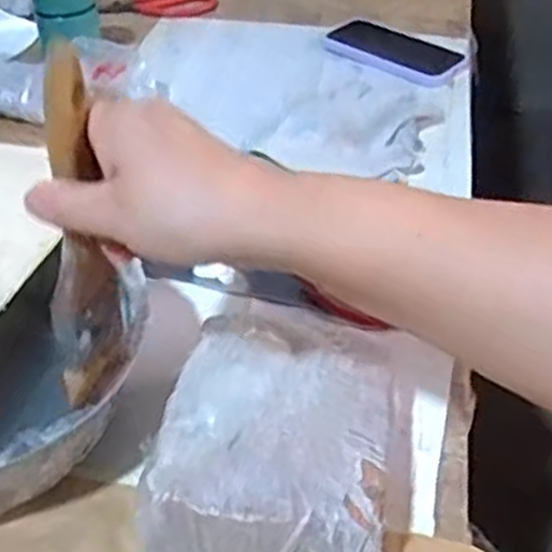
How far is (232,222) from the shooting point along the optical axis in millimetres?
333

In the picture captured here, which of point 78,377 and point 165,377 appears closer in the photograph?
point 78,377

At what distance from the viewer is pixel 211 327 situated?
1.645 feet

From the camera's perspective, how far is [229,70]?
0.917 m

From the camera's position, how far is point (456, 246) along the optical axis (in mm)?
327

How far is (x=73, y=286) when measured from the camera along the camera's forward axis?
0.388 m

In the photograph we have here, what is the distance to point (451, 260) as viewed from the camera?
327 millimetres

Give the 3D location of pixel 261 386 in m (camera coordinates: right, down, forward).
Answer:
(-0.008, 0.058, 0.453)

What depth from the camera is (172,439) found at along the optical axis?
42.4cm

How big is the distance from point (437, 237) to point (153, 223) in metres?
0.114

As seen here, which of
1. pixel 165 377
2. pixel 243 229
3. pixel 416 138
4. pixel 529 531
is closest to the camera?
pixel 243 229

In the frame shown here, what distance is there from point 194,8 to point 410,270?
801 mm

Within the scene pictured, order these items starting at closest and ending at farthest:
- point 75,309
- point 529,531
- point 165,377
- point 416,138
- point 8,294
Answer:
point 75,309
point 8,294
point 165,377
point 416,138
point 529,531

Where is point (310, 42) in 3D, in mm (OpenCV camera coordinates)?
(40, -269, 945)

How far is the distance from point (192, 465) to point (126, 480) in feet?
0.289

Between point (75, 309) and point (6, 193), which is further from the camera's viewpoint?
point (6, 193)

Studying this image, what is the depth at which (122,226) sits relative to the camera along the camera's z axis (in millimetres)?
344

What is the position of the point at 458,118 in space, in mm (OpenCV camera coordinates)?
(178, -155, 817)

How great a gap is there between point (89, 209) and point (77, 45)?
19.82 inches

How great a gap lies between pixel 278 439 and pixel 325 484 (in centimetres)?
3.4

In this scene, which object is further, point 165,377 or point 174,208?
point 165,377

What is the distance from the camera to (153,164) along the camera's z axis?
341 mm

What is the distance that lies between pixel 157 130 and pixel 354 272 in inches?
3.96
